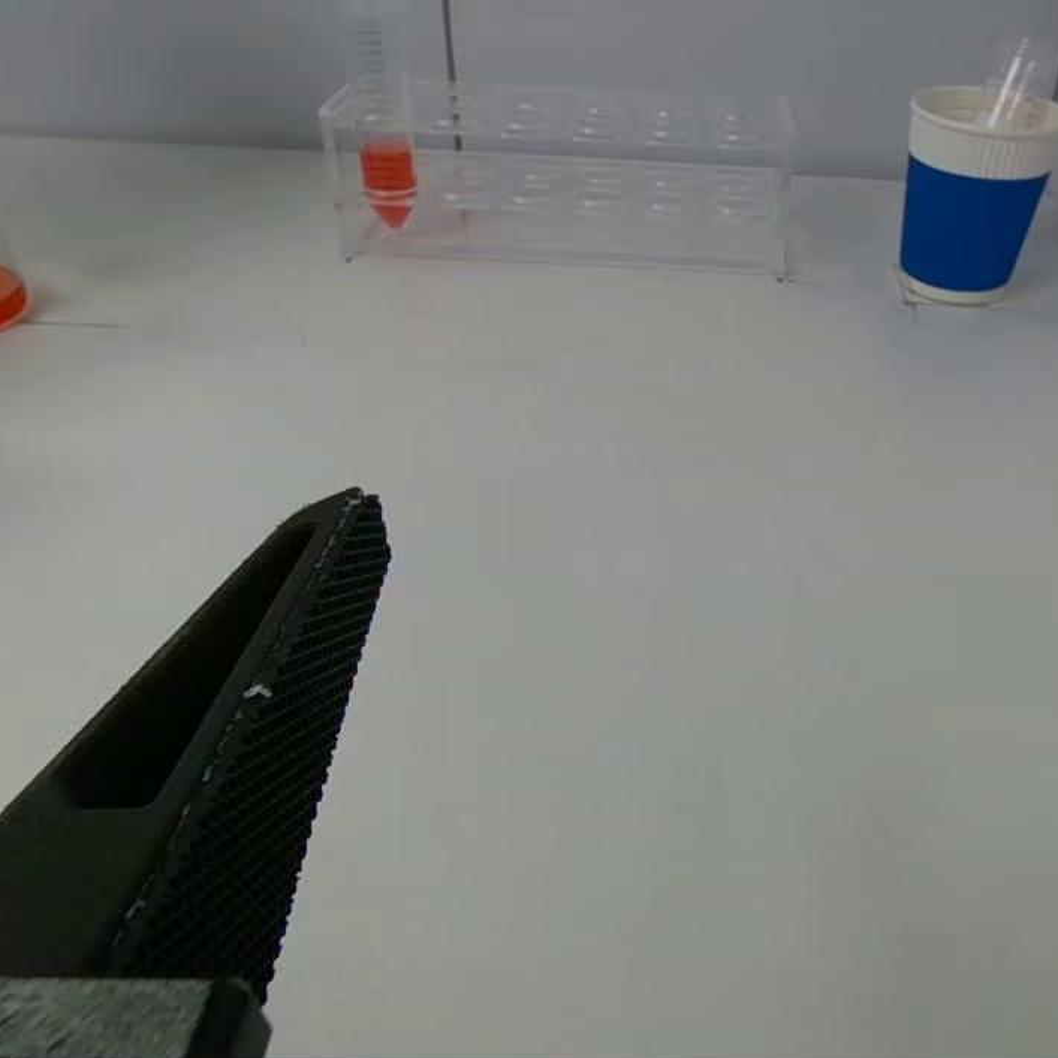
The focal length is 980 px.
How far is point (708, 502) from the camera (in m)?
0.361
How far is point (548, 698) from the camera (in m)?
0.282
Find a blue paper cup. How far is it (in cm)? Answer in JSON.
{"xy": [977, 169], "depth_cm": 45.3}
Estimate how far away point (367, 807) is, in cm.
25.1
